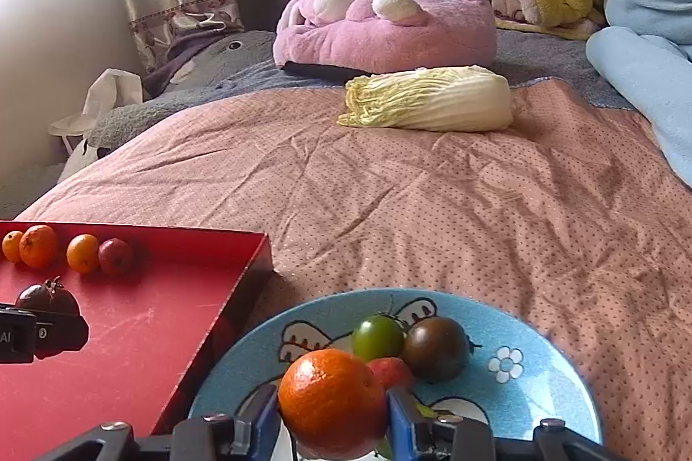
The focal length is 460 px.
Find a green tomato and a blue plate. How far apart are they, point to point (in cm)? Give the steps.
Green tomato: pixel (377, 338), depth ≈ 25.9 cm
Blue plate: pixel (514, 382), depth ≈ 24.5 cm
Difference in the image plane ≈ 8.2 cm
Depth difference = 25.9 - 24.5 = 1.4 cm
Total distance = sqrt(difference in the image plane^2 + depth difference^2) = sqrt(8.2^2 + 1.4^2) = 8.3 cm
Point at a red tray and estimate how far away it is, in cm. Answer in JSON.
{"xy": [164, 321], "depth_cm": 31.1}
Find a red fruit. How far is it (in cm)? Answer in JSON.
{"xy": [116, 254], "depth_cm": 34.7}
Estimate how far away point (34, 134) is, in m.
1.194
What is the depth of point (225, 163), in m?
0.498
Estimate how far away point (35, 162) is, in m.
1.219
